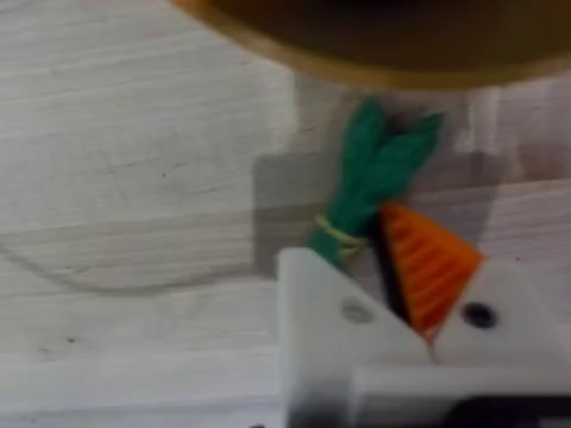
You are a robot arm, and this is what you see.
is the spot at (x=87, y=201) further away than 90 millimeters from cam
Answer yes or no.
Yes
is the spot at (x=251, y=159) further away than 410 millimeters from cam
Answer yes or no.
No
is the spot at (x=176, y=55) further away than 100 millimeters from cam
Answer yes or no.
Yes
